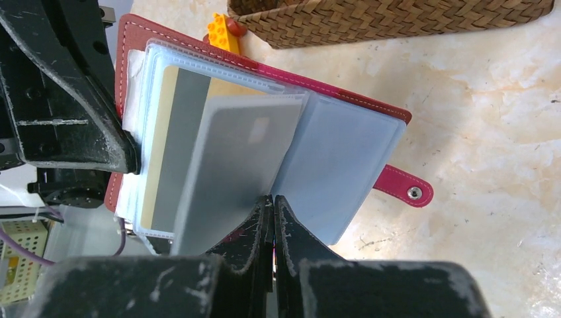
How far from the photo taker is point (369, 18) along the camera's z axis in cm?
24.0

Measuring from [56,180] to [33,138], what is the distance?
25.6 centimetres

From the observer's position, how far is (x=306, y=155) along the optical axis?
14.6 centimetres

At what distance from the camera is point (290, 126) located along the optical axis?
13.1 cm

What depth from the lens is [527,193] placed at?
8.17 inches

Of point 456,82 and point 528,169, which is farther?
point 456,82

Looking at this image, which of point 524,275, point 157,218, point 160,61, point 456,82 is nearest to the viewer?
point 160,61

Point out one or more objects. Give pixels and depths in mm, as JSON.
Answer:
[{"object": "holder", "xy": [390, 112], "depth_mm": 148}, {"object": "yellow toy block", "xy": [225, 33], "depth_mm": 367}, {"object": "tan-gold credit card", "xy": [158, 146], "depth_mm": 126}, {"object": "grey credit card", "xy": [225, 165], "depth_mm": 115}]

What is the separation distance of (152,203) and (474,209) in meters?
0.23

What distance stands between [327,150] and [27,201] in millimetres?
409

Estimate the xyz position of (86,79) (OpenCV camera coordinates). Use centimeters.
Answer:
(-9.8, -4.1, 14.3)

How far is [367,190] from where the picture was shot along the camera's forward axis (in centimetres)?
16.4

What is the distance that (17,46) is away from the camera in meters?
0.15

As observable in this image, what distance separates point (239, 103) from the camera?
0.11 m

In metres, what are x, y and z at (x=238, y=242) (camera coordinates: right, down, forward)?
(-0.013, 0.024, 0.085)

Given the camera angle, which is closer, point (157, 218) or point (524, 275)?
point (157, 218)

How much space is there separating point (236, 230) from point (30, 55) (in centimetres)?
13.4

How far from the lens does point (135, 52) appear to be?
115mm
